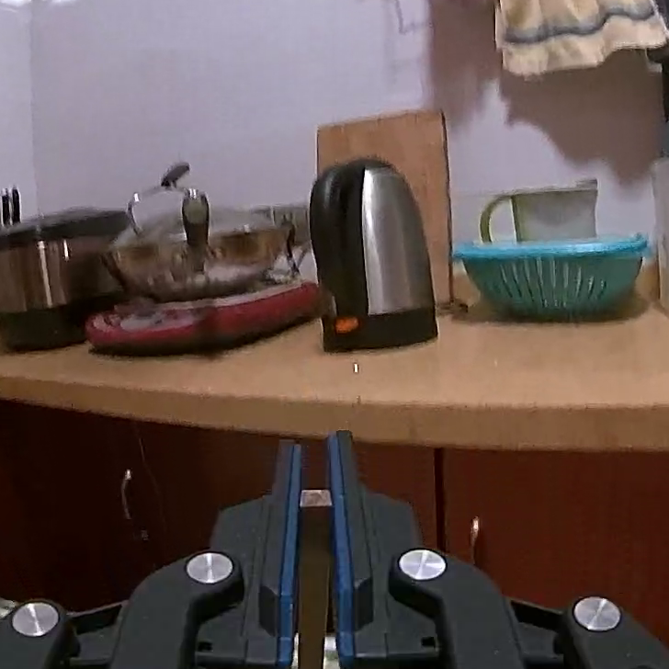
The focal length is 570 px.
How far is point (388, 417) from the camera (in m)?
0.477
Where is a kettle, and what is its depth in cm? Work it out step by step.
Location: (367, 232)
Endpoints: (315, 260), (425, 246)
Size in pixels = √((425 − 315)² + (260 − 246)²) = 111 px
Real size ≈ 13.7 cm
Distance from the camera = focal length × real size / size in pixels = 570 × 13.7 / 111 = 70.4 cm
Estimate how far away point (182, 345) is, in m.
0.741
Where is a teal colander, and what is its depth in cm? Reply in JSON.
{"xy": [561, 278], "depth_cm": 66.4}
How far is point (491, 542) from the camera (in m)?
0.469
